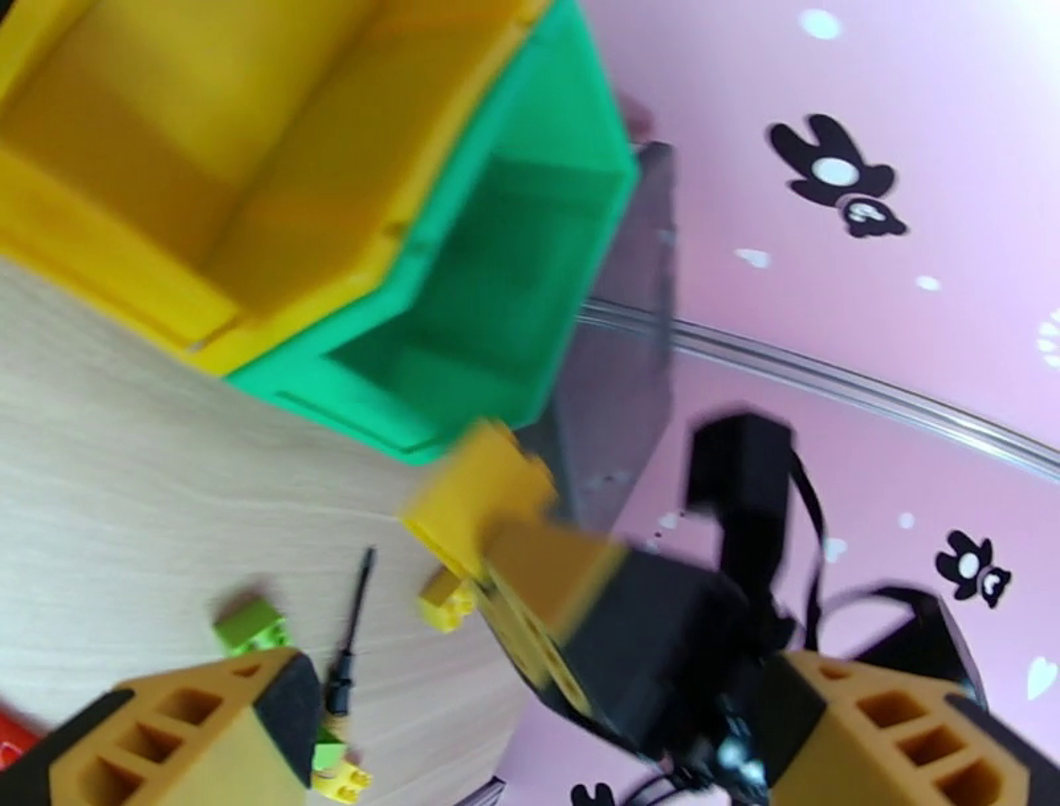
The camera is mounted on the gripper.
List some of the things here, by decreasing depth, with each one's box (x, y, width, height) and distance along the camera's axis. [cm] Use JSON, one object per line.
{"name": "black screwdriver", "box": [325, 546, 51, 171], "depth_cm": 28.2}
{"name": "green plastic bin", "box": [229, 0, 408, 464], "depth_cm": 26.0}
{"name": "green toy block", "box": [215, 598, 75, 60], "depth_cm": 21.2}
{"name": "yellow plastic bin", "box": [0, 0, 549, 375], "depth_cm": 15.3}

